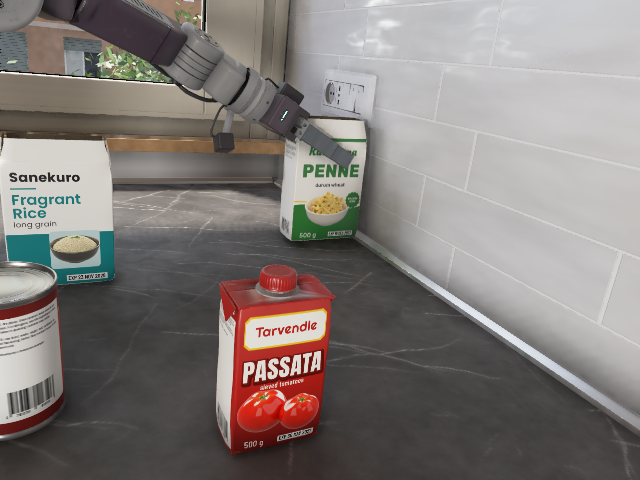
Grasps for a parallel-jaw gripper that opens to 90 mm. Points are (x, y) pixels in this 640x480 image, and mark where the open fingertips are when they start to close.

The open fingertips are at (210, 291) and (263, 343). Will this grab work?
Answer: Yes

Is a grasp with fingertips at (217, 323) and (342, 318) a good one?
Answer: Yes

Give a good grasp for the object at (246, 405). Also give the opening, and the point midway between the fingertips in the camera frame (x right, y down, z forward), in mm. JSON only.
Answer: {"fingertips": [[213, 313], [332, 306]], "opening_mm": 90, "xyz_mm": [-33, 51, 380]}

